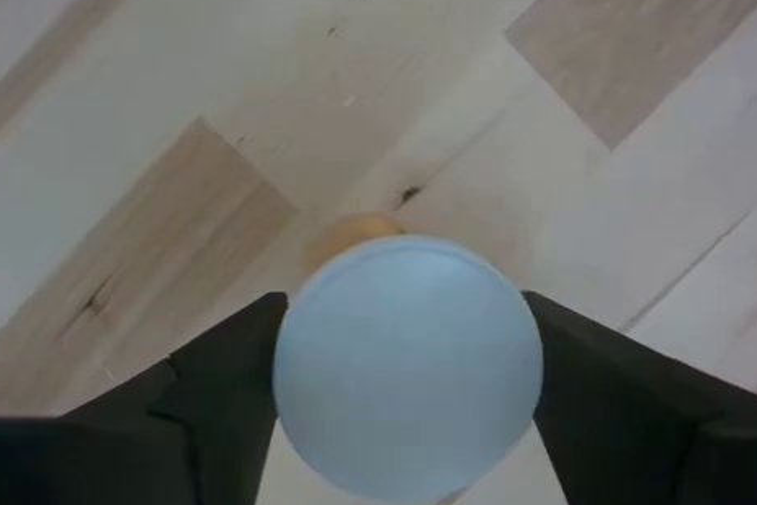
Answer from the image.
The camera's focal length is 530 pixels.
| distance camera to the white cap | 0.084 meters. |
